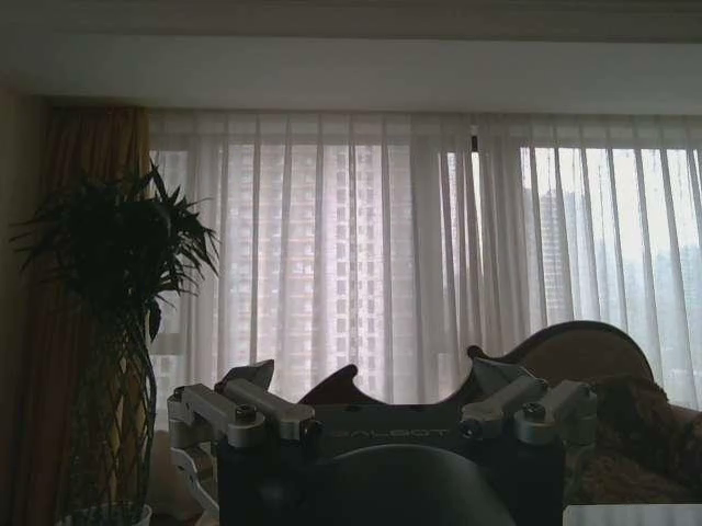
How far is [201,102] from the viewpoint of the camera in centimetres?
237.8

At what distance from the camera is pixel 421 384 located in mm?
2460

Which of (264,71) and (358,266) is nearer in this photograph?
(264,71)

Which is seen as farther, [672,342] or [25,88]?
[672,342]

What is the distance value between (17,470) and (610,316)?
332.0cm

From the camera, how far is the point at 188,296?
2.466 metres

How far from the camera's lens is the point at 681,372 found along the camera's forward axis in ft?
8.345

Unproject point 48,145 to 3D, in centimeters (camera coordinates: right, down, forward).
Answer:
(-167.7, -67.7, 236.1)

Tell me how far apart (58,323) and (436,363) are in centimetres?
203.5

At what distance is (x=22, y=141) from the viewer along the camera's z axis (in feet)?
7.246

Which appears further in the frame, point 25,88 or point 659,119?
point 659,119

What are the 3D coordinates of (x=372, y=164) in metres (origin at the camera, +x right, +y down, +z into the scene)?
(0.114, -0.623, 2.613)

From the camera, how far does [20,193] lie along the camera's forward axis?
219.8 centimetres

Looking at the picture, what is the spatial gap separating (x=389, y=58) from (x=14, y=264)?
2.087m

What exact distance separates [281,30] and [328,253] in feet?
3.892

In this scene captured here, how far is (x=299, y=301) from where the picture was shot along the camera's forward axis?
8.144 ft

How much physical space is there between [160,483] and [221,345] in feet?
2.644

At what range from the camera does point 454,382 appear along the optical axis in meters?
2.460

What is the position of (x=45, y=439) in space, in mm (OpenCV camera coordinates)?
(-1540, 861, 2144)

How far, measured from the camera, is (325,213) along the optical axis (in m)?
2.558

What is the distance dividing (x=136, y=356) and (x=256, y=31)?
1428mm
